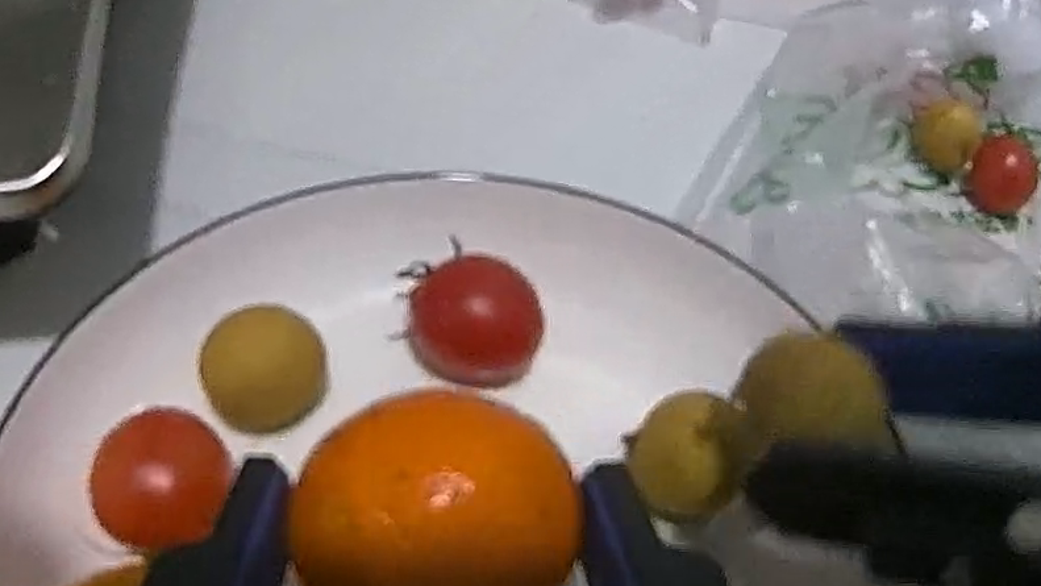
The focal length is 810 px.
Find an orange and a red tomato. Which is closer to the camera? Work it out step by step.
Orange: pixel (434, 520), depth ≈ 10.1 cm
Red tomato: pixel (474, 318), depth ≈ 16.4 cm
Comparison: 10.1 < 16.4
Closer: orange
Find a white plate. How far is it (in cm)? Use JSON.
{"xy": [641, 249], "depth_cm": 17.8}
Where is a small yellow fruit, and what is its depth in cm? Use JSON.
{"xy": [681, 456], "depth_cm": 14.4}
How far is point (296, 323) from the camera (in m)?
0.16
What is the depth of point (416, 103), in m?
0.26
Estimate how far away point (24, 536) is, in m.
0.13
